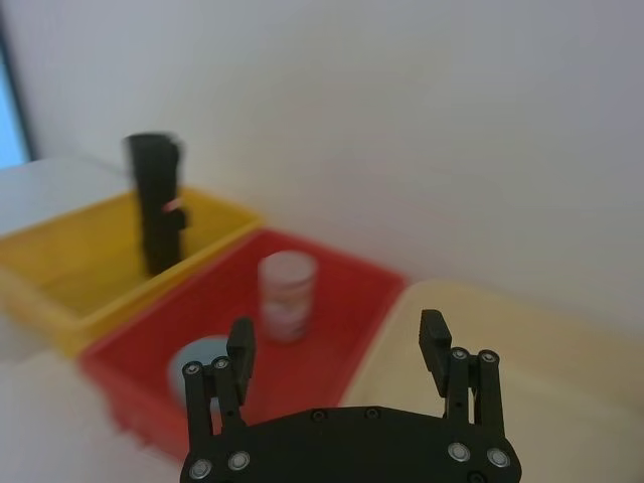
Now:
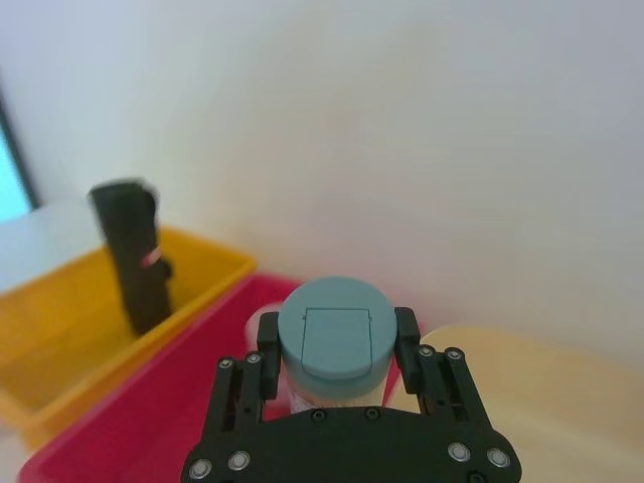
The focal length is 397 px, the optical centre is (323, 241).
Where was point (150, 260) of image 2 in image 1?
[171, 206]
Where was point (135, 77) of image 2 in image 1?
[157, 42]
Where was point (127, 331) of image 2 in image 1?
[142, 271]
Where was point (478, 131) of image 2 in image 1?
[468, 117]
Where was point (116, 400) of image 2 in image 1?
[150, 315]
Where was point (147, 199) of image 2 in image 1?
[173, 151]
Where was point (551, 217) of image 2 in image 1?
[522, 195]
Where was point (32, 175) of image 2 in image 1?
[32, 128]
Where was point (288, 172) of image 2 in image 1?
[296, 142]
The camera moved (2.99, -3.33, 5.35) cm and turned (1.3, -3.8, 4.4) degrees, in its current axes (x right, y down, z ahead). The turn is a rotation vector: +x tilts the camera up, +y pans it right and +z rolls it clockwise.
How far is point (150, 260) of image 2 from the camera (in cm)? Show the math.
Same point in image 1: (171, 206)
Lens distortion: small
With the camera's turn undone = (171, 206) rotated by (-1.3, 3.8, -4.4) degrees = (199, 226)
Parallax in x = 199 - 150 = 49 px
Pixels from centre = 199 - 323 = -124 px
Depth = (focal length * move right - pixels from centre * move ahead) / parallax = (397 * 2.99 - (-124) * 5.35) / 49 = (1187.03 - (-663.4)) / 49 = 1850.43 / 49 = 37.8 cm
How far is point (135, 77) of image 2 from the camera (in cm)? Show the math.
Same point in image 1: (157, 42)
Lens distortion: small
With the camera's turn undone = (157, 42) rotated by (-1.3, 3.8, -4.4) degrees = (175, 70)
Parallax in x = 175 - 135 = 40 px
Pixels from centre = 175 - 323 = -148 px
Depth = (focal length * move right - pixels from centre * move ahead) / parallax = (397 * 2.99 - (-148) * 5.35) / 40 = (1187.03 - (-791.8)) / 40 = 1978.83 / 40 = 49.5 cm
